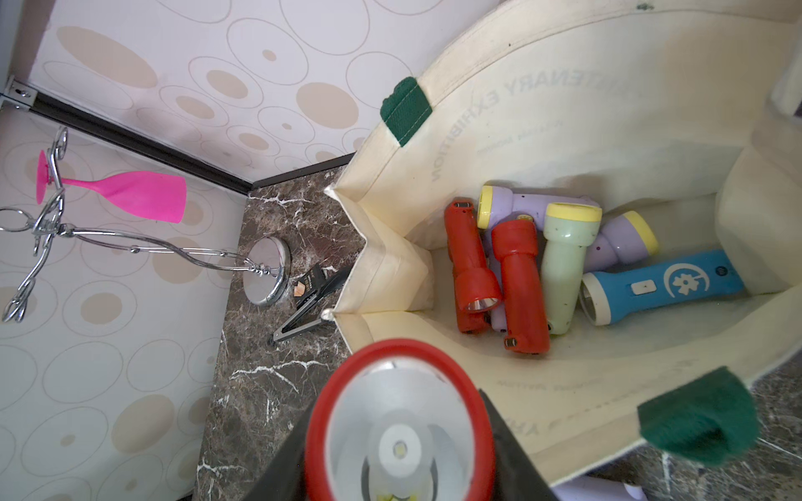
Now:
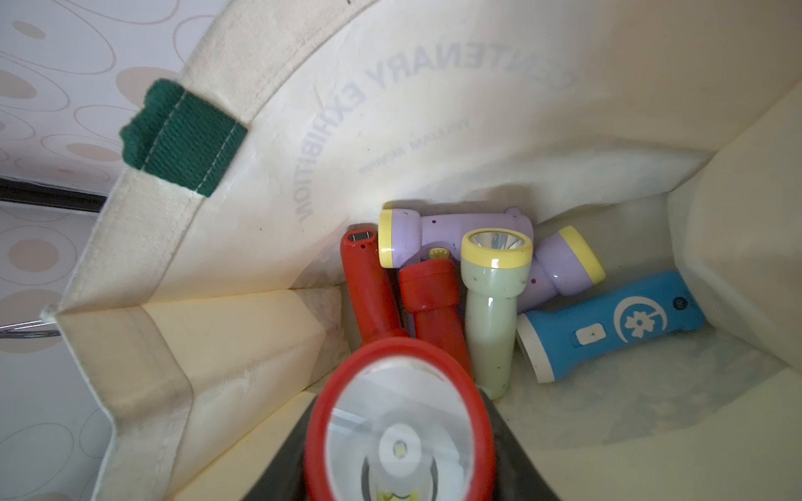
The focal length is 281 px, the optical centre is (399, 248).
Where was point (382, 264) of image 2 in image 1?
[479, 224]
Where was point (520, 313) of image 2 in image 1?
[586, 270]
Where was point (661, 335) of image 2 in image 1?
[704, 297]
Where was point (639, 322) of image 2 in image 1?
[685, 282]
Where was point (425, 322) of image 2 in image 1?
[510, 263]
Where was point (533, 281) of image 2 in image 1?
[598, 248]
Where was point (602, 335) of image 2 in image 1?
[653, 288]
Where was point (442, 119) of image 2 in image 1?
[545, 118]
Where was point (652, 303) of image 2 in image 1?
[697, 269]
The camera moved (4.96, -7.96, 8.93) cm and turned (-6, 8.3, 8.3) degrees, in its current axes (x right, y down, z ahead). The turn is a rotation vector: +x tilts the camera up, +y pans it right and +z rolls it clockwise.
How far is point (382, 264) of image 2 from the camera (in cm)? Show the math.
Match in image 1: (479, 224)
Lens distortion: small
Corrected for the turn = (479, 224) rotated by (6, -8.3, -8.3) degrees = (431, 187)
Shift in y = 187 - 264 = -77 px
Pixels from centre = 187 - 248 = -61 px
Depth = (focal length * move down - pixels from centre * move ahead) / shift = (281 * (-7.96) - (-61) * 8.93) / (-77) = (-2236.76 - (-544.73)) / (-77) = -1692.03 / (-77) = 22.0 cm
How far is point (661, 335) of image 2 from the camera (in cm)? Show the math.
Match in image 1: (704, 297)
Lens distortion: small
Corrected for the turn = (704, 297) rotated by (6, -8.3, -8.3) degrees = (627, 227)
Shift in y = 227 - 335 = -108 px
Pixels from centre = 227 - 248 = -21 px
Depth = (focal length * move down - pixels from centre * move ahead) / shift = (281 * (-7.96) - (-21) * 8.93) / (-108) = (-2236.76 - (-187.53)) / (-108) = -2049.23 / (-108) = 19.0 cm
